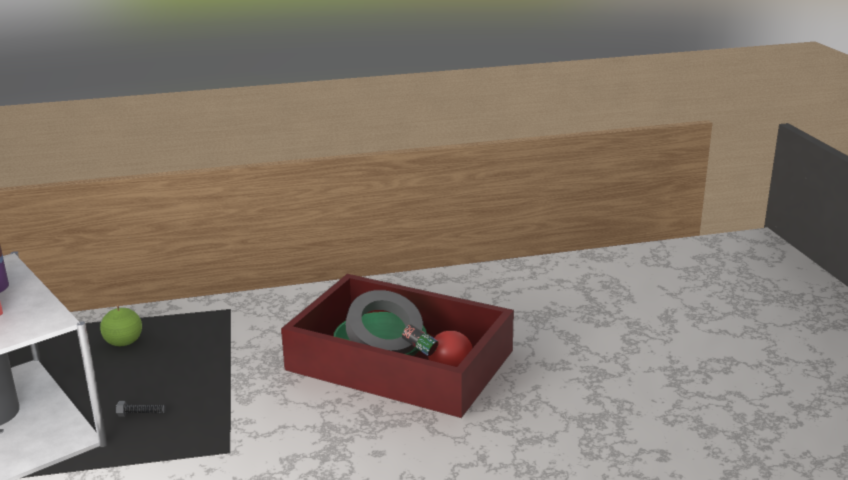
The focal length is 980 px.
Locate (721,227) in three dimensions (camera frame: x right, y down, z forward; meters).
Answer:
(1.211, -0.051, 3.987)

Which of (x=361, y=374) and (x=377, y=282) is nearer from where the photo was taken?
(x=361, y=374)

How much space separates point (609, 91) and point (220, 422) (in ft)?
15.365

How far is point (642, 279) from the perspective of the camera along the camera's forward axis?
1.772 meters

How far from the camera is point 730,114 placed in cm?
530.7

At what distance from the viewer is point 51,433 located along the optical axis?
1.367 meters

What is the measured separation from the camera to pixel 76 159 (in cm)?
482.5

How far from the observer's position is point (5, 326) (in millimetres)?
1266

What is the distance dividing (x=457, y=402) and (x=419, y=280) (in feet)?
1.402

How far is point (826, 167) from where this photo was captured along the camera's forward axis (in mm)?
1755

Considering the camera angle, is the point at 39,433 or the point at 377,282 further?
the point at 377,282

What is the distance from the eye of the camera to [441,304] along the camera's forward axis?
156.8cm

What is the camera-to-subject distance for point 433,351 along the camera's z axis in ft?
4.768

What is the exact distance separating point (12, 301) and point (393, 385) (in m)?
0.539

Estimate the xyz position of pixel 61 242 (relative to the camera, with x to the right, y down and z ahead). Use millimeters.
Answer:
(-717, 5, 1939)

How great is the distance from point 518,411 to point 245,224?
32.85 inches
